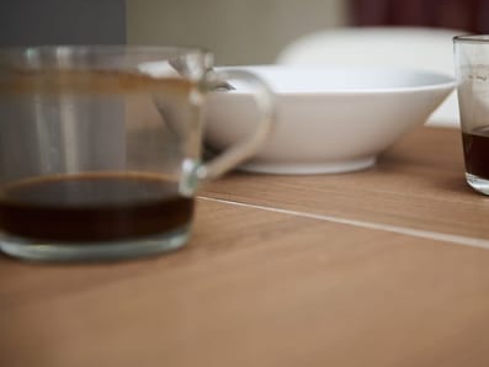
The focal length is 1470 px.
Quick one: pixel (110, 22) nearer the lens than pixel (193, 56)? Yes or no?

No

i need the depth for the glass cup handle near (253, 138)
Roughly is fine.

The distance from the camera to the glass cup handle near (253, 138) comes out to 612 mm.

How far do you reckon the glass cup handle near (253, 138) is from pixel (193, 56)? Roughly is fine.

Between the glass cup handle near (253, 138) and pixel (193, 56), the distance is 42 mm.

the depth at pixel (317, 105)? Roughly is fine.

From the viewpoint of this photo, pixel (317, 105) is 794 mm away.

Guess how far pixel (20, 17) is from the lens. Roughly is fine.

The depth of pixel (20, 17) is 773 mm.

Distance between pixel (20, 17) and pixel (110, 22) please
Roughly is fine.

Pixel (20, 17) and pixel (110, 22) sit about 61 mm from each other.

